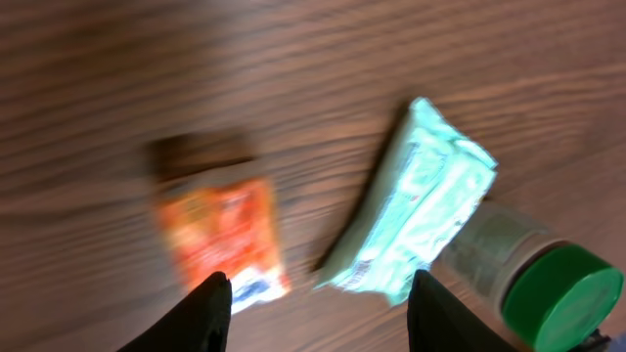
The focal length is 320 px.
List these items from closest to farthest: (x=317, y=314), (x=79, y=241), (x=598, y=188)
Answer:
(x=79, y=241) → (x=317, y=314) → (x=598, y=188)

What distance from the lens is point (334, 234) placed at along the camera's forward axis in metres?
0.203

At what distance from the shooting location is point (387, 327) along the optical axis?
0.264 meters

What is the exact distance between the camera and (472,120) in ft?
0.671

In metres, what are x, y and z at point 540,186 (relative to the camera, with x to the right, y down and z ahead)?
(0.186, 0.008, 0.258)

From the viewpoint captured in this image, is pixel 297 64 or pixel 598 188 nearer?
pixel 297 64

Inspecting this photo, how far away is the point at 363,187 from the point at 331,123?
48 millimetres

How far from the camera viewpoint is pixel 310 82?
158 millimetres

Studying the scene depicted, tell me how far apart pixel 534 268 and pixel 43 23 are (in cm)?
25.9

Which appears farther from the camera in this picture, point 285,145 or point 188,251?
point 285,145

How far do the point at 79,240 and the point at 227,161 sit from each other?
0.259 feet

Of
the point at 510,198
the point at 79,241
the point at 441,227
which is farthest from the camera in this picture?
the point at 510,198

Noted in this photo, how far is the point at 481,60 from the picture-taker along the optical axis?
18.8 centimetres

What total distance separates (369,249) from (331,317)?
0.081 m

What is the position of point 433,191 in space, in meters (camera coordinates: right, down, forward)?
(0.067, 0.008, 0.177)

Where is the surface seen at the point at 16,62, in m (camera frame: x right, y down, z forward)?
(-0.110, -0.043, 0.117)

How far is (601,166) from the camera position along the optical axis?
277 mm

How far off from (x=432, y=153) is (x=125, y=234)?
162 mm

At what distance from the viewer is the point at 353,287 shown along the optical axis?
20.2 centimetres

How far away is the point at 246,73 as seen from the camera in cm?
14.6

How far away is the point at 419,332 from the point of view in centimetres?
7.9

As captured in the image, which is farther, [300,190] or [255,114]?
[300,190]

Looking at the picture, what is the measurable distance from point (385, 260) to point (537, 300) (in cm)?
8.4
